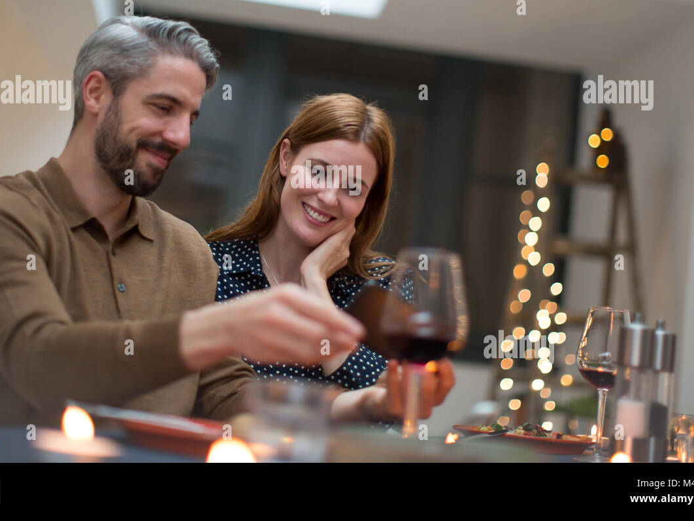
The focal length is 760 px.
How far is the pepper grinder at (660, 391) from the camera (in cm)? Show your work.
Endpoints: (663, 322), (658, 462)
Real span ≈ 17.2 cm
Span in pixels = √((663 − 658)² + (462 − 322)²) = 140 px
Depth = focal length × real span / span in pixels = 760 × 17.2 / 140 = 93.4 cm
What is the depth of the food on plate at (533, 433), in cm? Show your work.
Endpoints: (478, 431), (590, 437)
Real span ≈ 18.9 cm
Span in pixels = √((590 − 478)² + (437 − 431)²) = 112 px
Depth = focal length × real span / span in pixels = 760 × 18.9 / 112 = 128.2 cm
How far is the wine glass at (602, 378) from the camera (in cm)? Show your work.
Endpoints: (627, 310), (595, 457)
Real span ≈ 24.2 cm
Span in pixels = √((627 − 595)² + (457 − 310)²) = 150 px
Depth = focal length × real span / span in pixels = 760 × 24.2 / 150 = 122.6 cm
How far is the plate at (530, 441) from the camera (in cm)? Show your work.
Endpoints: (454, 431), (592, 445)
Real span ≈ 21.5 cm
Span in pixels = √((592 − 454)² + (445 − 431)²) = 139 px
Depth = focal length × real span / span in pixels = 760 × 21.5 / 139 = 117.6 cm
